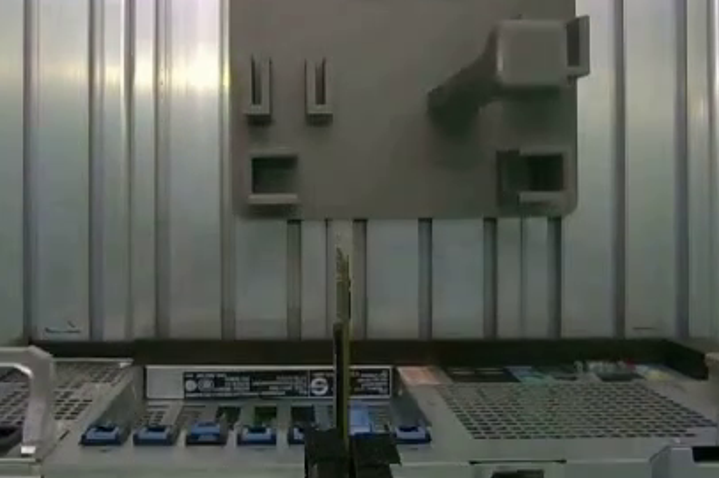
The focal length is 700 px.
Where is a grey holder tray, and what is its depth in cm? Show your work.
Pixel: (408, 38)
Endpoints: (230, 35), (586, 32)
Size in pixels = sqrt((586 - 230)^2 + (35 - 32)^2) = 356 px
True size: about 20.2 cm
Depth = focal length * true size / size in pixels = 700 * 20.2 / 356 = 39.7 cm
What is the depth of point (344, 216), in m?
0.420
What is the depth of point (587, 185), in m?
0.428
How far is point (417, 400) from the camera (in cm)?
33.6
